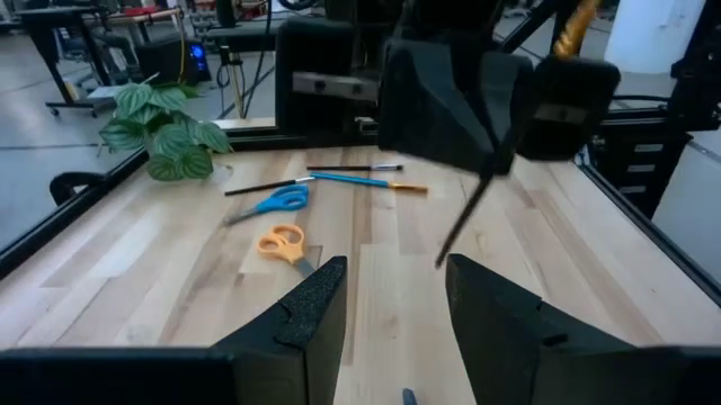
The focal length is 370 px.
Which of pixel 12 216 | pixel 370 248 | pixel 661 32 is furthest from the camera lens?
pixel 661 32

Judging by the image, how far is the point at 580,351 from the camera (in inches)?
2.13

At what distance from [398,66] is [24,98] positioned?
6.148m

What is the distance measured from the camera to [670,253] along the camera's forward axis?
37.1cm

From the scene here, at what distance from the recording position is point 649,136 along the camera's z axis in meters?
0.616

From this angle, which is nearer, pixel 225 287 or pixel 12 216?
pixel 225 287

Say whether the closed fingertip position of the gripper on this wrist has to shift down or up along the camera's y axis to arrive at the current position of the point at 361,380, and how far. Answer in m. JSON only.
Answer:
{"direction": "down", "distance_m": 0.116}

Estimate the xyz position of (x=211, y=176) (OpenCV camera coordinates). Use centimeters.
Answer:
(-24.7, -4.8, 58.9)

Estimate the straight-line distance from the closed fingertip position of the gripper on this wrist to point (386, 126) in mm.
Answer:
105

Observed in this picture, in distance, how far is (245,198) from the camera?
523mm

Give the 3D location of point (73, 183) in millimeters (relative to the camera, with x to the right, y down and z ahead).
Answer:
(-436, -33, 542)

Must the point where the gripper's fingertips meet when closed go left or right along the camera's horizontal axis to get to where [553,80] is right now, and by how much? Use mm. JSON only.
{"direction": "right", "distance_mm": 94}

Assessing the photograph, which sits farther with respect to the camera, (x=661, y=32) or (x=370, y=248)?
(x=661, y=32)

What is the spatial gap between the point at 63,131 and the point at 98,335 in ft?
14.134

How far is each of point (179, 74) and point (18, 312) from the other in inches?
166.47

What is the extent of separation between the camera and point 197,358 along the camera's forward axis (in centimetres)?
3.5

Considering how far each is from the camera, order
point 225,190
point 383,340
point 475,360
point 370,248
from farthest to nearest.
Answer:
1. point 225,190
2. point 370,248
3. point 383,340
4. point 475,360

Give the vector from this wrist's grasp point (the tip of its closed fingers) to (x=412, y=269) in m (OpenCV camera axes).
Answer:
(0.041, 0.047, 0.270)

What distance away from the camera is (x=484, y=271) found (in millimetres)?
91

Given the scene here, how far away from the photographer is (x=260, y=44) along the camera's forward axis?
105.8cm

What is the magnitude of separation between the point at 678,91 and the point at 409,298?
24.23 inches

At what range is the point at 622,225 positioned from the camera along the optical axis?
1.363 feet

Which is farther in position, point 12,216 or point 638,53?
point 638,53

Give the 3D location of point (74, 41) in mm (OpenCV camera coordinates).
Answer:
(-3013, -1722, 3761)

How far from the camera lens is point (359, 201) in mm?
498

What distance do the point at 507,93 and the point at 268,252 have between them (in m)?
0.312

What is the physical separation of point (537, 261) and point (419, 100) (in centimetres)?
27.7
